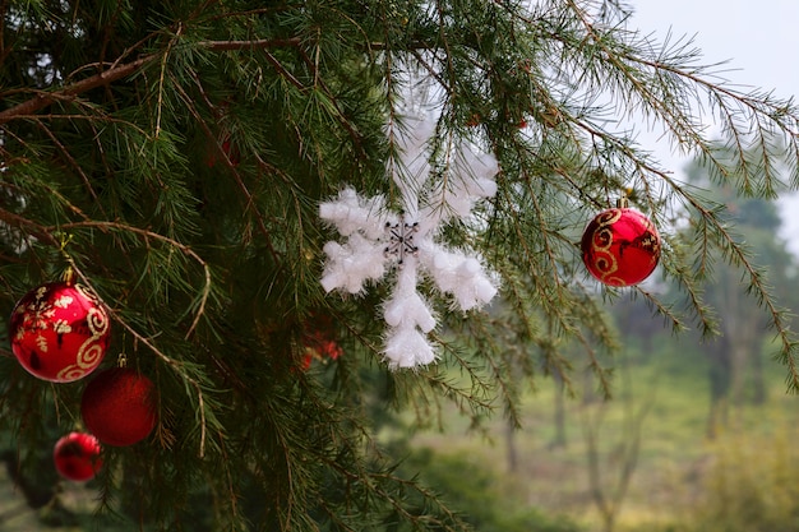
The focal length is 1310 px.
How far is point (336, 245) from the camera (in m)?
0.838
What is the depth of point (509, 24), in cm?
78.4
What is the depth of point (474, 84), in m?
0.803
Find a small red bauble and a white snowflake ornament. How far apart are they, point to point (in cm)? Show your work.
Small red bauble: pixel (60, 332), depth ~ 78.1 cm
White snowflake ornament: pixel (411, 245), depth ~ 85.0 cm
Difference in the image plane ~ 21.6 cm
Depth difference = 85.0 - 78.1 = 6.9 cm
Total distance = sqrt(difference in the image plane**2 + depth difference**2) = sqrt(21.6**2 + 6.9**2) = 22.7 cm
